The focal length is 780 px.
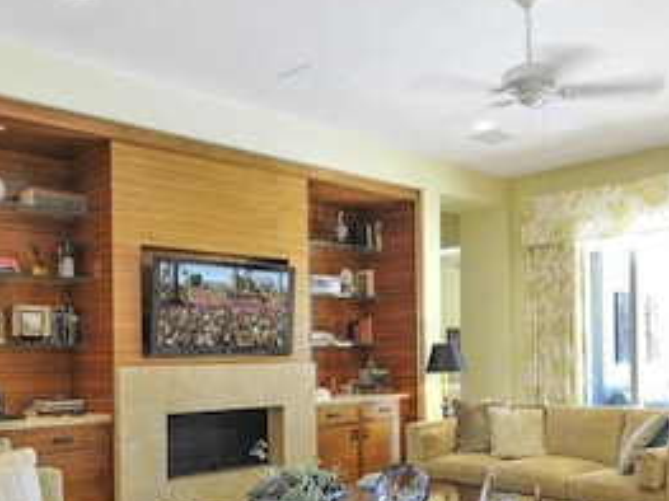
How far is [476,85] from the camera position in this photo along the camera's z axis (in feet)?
17.0

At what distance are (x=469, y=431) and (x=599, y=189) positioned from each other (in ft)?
8.52

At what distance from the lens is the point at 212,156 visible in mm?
5940

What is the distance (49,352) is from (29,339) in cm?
27

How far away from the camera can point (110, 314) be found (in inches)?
211

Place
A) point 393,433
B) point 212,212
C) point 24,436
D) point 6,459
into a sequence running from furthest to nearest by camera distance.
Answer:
point 393,433
point 212,212
point 24,436
point 6,459

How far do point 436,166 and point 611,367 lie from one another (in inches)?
100

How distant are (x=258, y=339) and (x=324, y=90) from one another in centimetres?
193

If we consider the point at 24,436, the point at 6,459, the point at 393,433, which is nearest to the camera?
the point at 6,459

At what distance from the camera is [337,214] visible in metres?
7.60

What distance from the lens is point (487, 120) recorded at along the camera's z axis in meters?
6.10

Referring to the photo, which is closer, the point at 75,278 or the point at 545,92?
the point at 545,92

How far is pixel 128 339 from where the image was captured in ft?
17.7

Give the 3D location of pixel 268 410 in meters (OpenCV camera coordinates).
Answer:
(-0.50, 1.28, 6.19)

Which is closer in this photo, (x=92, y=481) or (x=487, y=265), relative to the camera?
(x=92, y=481)

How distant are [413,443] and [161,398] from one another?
2.07 m

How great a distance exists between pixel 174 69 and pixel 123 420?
2.28 metres

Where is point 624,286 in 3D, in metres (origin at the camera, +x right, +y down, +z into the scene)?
(2.76, 0.34, 7.12)

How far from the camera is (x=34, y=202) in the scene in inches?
217

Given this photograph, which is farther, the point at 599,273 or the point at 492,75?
the point at 599,273

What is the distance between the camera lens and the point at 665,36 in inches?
172

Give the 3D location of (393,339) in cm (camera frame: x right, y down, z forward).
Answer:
(57, 86, 735)

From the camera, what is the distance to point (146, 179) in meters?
5.60
